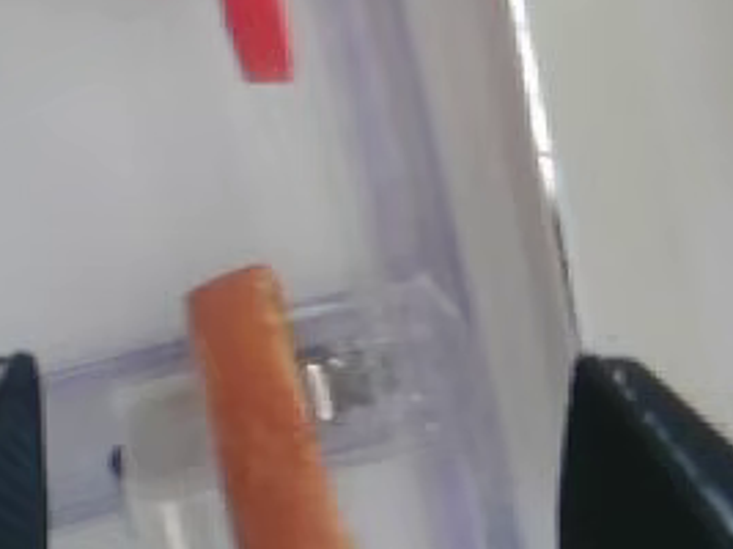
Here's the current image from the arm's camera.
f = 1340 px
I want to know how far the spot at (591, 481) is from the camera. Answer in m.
Approximately 0.11 m.
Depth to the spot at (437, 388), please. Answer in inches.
The spot at (437, 388) sits about 11 in away.
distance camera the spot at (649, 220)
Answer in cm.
The depth is 28 cm.
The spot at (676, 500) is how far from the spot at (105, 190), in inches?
It's about 7 in.
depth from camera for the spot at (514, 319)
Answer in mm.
Approximately 288 mm.
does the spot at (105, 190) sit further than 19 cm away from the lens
Yes.
